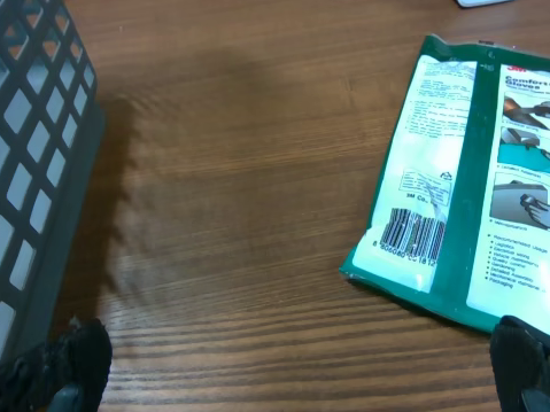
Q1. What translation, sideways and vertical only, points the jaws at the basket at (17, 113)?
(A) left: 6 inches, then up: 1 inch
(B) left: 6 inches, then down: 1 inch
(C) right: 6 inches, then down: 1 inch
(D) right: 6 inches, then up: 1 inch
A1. (A) left: 6 inches, then up: 1 inch

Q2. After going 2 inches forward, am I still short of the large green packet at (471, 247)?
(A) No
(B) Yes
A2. (B) Yes

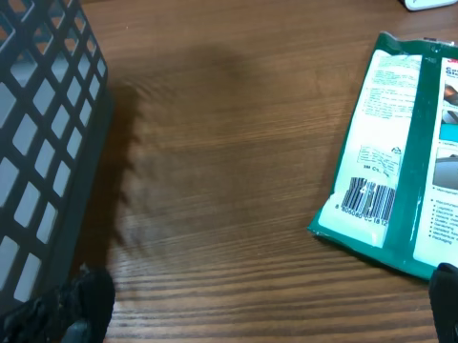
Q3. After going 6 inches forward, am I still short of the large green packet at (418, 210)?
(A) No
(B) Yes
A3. (A) No

